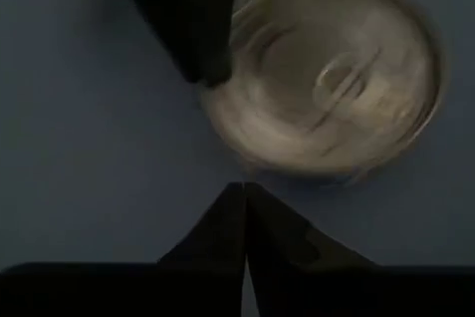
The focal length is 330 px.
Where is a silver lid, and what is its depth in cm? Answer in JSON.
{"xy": [324, 104], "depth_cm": 12.2}
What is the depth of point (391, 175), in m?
0.133
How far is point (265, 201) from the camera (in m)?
0.088
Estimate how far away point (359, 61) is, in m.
0.123
